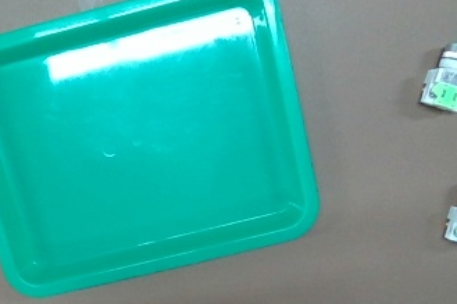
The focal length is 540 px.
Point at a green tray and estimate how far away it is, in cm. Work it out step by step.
Location: (132, 129)
Edge pixels: (102, 7), (166, 269)
Size in the image = sqrt((166 - 102)**2 + (269 - 7)**2) = 270 px
True size ~ 26.3 cm
Distance = focal length * true size / size in the image = 540 * 26.3 / 270 = 52.6 cm
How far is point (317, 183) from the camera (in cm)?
56.5
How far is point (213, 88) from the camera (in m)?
0.545
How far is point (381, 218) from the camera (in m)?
0.571
